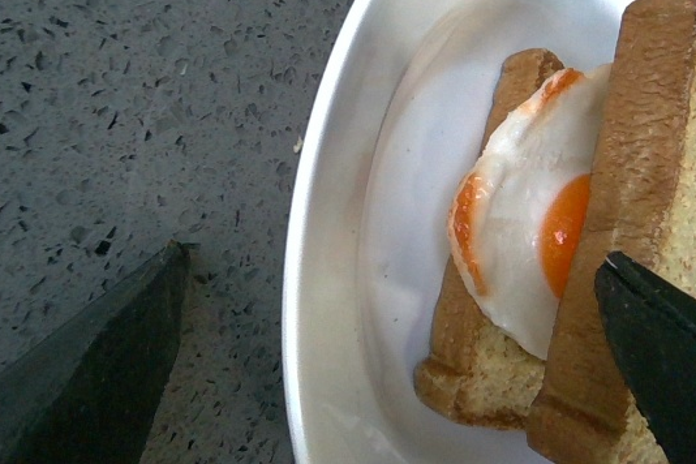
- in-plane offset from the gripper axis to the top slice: 65 mm right, 8 mm up
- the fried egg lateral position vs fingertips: 38 mm right
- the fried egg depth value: 139 mm
